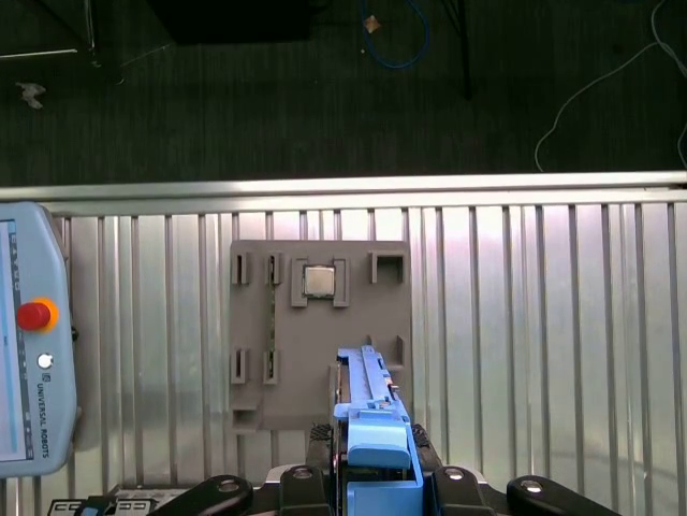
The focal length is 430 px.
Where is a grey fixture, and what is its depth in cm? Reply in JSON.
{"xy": [312, 356], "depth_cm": 48.5}
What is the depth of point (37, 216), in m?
0.454
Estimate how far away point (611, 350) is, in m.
0.499
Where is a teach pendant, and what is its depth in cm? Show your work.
Pixel: (27, 344)
Edges: (38, 204), (38, 475)
Apparent size = 475 − 204 = 271 px
Physical size ≈ 29.2 cm
Depth = focal length × physical size ÷ apparent size = 430 × 29.2 ÷ 271 = 46.3 cm
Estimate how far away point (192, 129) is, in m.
1.332
